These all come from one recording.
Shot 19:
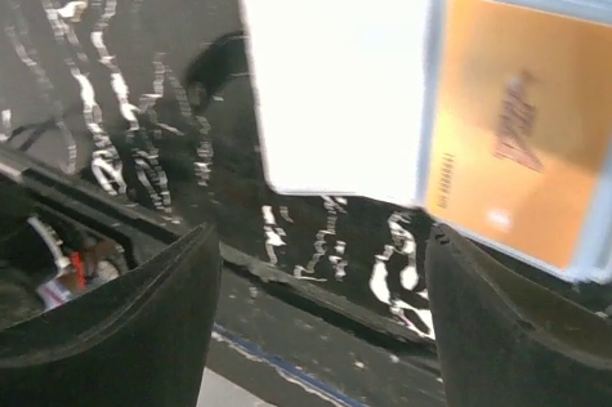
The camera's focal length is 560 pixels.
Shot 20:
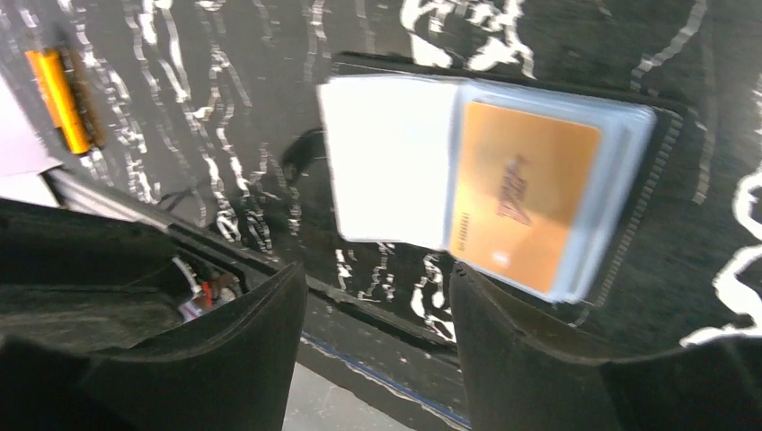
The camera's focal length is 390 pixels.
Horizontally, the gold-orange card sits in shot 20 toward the right.
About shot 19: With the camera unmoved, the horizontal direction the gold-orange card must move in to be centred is left.
